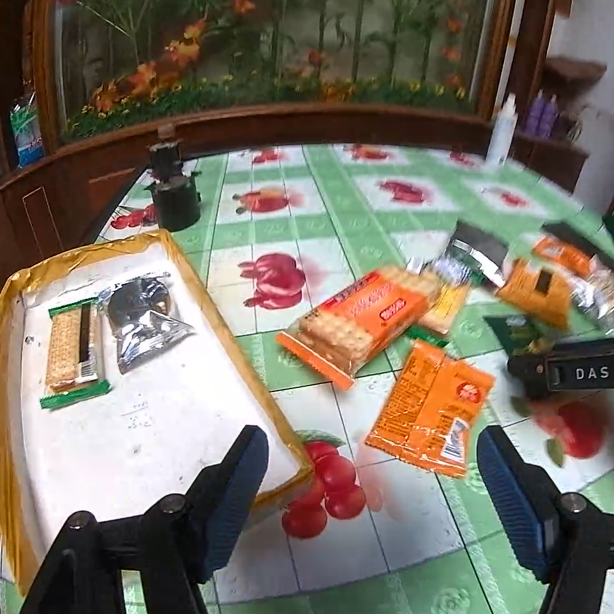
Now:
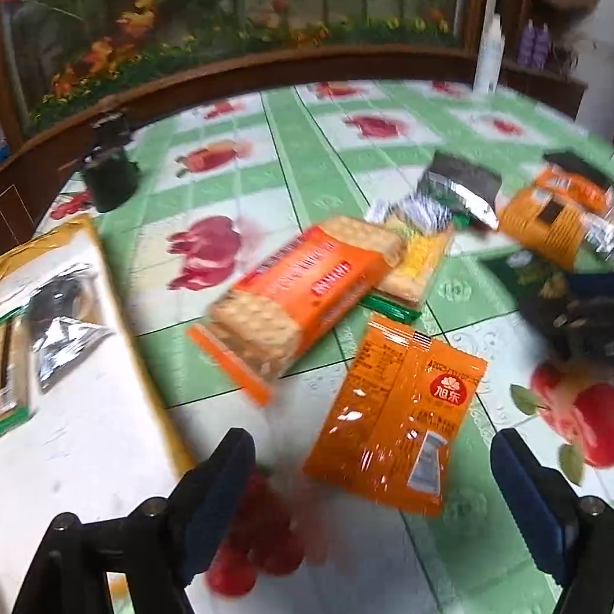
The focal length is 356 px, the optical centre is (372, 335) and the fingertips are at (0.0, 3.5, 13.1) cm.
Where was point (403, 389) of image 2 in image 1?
[438, 391]
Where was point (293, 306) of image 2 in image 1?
[367, 325]
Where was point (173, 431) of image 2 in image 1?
[275, 410]
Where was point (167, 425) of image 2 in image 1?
[270, 406]
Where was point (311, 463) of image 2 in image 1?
[372, 438]
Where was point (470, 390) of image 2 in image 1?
[483, 394]
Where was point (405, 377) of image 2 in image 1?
[439, 383]
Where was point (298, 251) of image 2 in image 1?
[364, 287]
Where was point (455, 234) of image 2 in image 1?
[471, 289]
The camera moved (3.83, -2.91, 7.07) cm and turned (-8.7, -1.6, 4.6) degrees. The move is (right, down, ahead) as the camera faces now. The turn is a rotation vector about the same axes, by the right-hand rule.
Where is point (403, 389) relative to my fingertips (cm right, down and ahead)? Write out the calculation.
Same point in image 1: (438, 391)
Lens distortion: small
Corrected for the turn = (438, 391) rotated by (8.7, 1.6, -4.6) degrees = (450, 331)
Shift in y = 331 - 389 = -58 px
Pixels from centre = 331 - 335 = -4 px
Depth = (focal length * move down - pixels from centre * move ahead) / shift = (356 * (-2.91) - (-4) * 7.07) / (-58) = (-1035.96 - (-28.28)) / (-58) = -1007.68 / (-58) = 17.4 cm
Right of the camera = (x - centre x) * depth / focal length = (403 - 372) * 17.4 / 356 = 1.5 cm
Down from the camera = (y - centre y) * depth / focal length = (389 - 335) * 17.4 / 356 = 2.6 cm
Offset = (right, down, depth) - fingertips = (1.5, 2.6, 17.4) - (0.0, 3.5, 13.1) = (1.5, -0.9, 4.3) cm
Between the fingers? no
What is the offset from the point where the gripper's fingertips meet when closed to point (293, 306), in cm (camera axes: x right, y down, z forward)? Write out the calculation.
Same point in image 1: (367, 325)
Lens distortion: small
Corrected for the turn = (367, 325) rotated by (8.7, 1.6, -4.6) degrees = (374, 270)
Shift in x = 374 - 293 = 81 px
Pixels from centre = 374 - 372 = 2 px
Depth = (focal length * move right - pixels from centre * move ahead) / shift = (356 * 3.83 - 2 * 7.07) / 81 = (1363.48 - 14.14) / 81 = 1349.34 / 81 = 16.7 cm
Right of the camera = (x - centre x) * depth / focal length = (293 - 372) * 16.7 / 356 = -3.7 cm
Down from the camera = (y - centre y) * depth / focal length = (306 - 335) * 16.7 / 356 = -1.4 cm
Offset = (right, down, depth) - fingertips = (-3.7, -1.4, 16.7) - (0.0, 3.5, 13.1) = (-3.7, -4.9, 3.6) cm
Between the fingers? no
